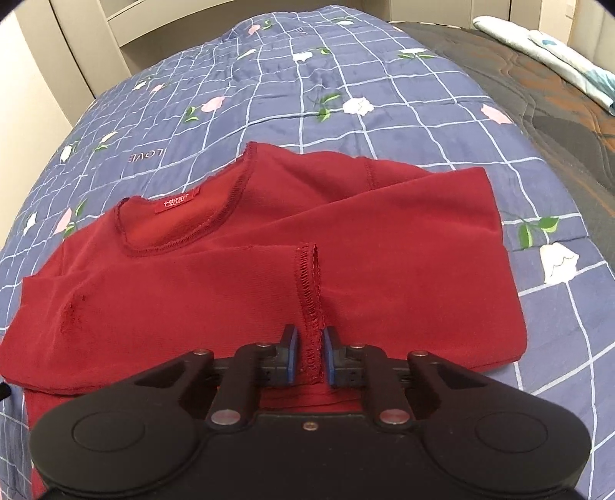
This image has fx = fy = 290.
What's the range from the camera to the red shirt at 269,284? About 15.8 cm.
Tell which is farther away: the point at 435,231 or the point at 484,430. The point at 435,231.
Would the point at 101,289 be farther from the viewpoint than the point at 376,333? Yes.
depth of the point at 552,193 About 19.8 cm.
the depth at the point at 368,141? About 26.2 cm.
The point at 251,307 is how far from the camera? About 15.6 cm.
